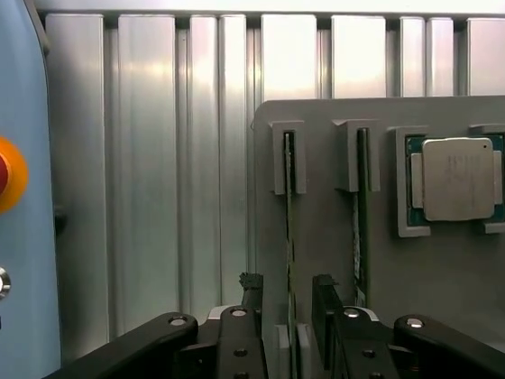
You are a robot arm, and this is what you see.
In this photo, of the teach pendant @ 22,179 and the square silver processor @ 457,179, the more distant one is the square silver processor.
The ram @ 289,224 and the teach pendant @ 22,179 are 5 in apart.
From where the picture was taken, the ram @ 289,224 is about 7 in away.
